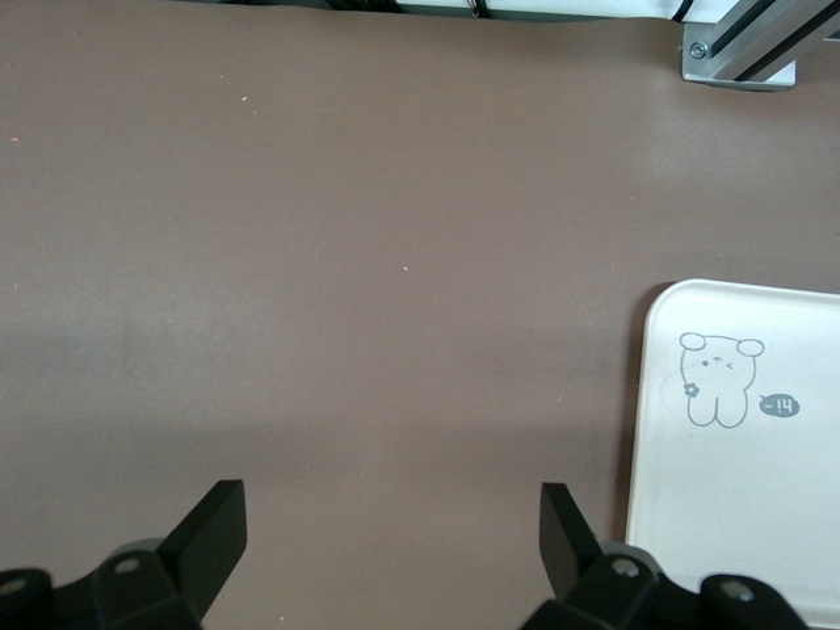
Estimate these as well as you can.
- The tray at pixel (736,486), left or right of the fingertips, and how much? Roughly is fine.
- Right 223 millimetres.
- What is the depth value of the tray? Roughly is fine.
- About 343 millimetres.
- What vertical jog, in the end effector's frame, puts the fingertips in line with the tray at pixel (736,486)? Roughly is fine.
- Down 66 millimetres.
